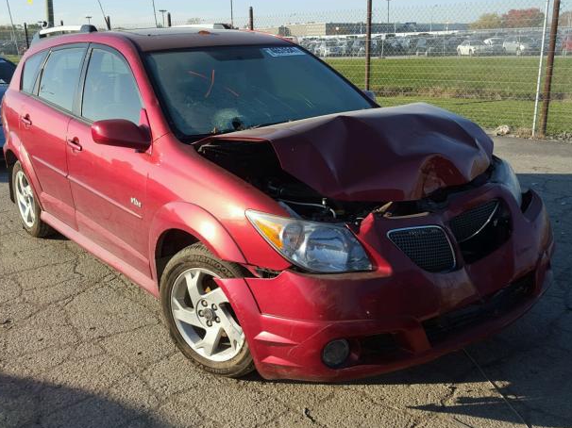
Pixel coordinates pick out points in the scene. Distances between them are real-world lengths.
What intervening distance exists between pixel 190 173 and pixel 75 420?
4.26 feet

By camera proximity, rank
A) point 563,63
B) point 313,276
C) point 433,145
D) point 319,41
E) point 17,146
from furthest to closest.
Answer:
point 319,41, point 563,63, point 17,146, point 433,145, point 313,276

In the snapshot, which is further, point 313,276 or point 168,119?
point 168,119

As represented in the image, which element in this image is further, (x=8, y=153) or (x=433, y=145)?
(x=8, y=153)

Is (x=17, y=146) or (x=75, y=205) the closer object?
(x=75, y=205)

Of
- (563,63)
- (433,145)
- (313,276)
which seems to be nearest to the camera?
(313,276)

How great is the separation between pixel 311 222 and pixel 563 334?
179cm

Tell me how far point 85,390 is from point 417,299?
1.72m

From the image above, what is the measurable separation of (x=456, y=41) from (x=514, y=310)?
1491 centimetres

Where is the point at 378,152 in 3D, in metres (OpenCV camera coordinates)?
(0.47, -0.31, 2.96)

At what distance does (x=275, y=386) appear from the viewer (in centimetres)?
296

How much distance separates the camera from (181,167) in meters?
3.08

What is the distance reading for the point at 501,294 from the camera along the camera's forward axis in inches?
116

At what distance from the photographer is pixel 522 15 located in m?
11.1

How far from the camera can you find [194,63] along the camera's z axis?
3.79 m

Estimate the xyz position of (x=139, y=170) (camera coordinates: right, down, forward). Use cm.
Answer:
(-84, -25, 335)

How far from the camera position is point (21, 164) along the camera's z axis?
5026 millimetres

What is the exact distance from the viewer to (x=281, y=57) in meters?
4.24

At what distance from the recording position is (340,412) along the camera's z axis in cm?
274

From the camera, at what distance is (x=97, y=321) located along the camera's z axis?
3685 mm

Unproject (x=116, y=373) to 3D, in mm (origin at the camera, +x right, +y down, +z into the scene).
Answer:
(-898, 848, 3105)

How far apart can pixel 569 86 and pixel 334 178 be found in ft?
45.1

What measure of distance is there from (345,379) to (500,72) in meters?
18.2
